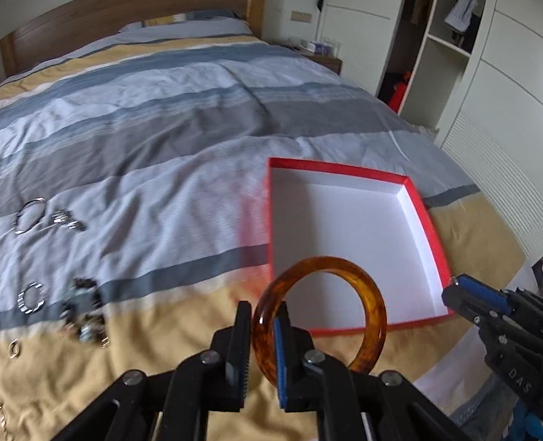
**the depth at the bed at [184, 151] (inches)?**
13.9 in

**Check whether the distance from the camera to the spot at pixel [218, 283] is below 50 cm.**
yes

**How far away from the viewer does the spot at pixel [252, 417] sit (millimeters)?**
154 mm

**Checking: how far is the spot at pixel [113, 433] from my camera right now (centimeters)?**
3.4 cm

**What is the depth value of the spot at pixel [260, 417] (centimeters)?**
15.6 cm

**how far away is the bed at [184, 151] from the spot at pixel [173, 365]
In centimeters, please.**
29.2 cm

